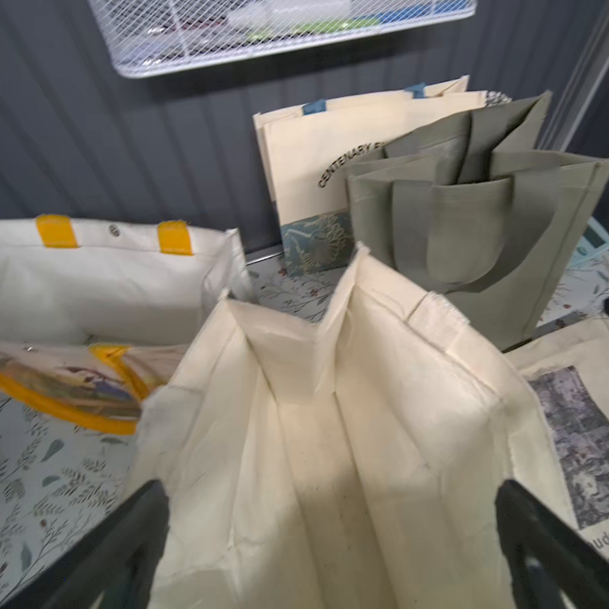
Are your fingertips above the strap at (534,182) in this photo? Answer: No.
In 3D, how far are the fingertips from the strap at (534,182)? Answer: That's about 13.1 in.
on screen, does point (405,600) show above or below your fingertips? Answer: In the picture, point (405,600) is below the fingertips.
